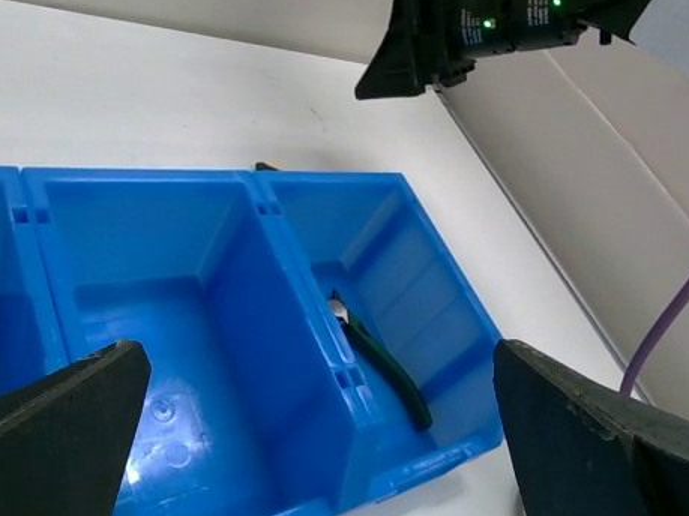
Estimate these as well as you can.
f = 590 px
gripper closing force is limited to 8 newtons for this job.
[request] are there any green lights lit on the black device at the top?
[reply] yes, it has small green lights glowing on it.
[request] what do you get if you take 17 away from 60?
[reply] 60 minus 17 is 43.
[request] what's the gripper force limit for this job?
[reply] 8 newtons
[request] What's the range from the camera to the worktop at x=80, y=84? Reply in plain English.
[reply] I'd say 22.0 inches.
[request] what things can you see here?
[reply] blue bins, dark-handled pliers, white table, black gripper fingers, purple cable, black device with green lights
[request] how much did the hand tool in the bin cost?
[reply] can't tell from the photo
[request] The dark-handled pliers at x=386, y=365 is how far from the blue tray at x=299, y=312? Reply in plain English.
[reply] I get 6.3 inches.
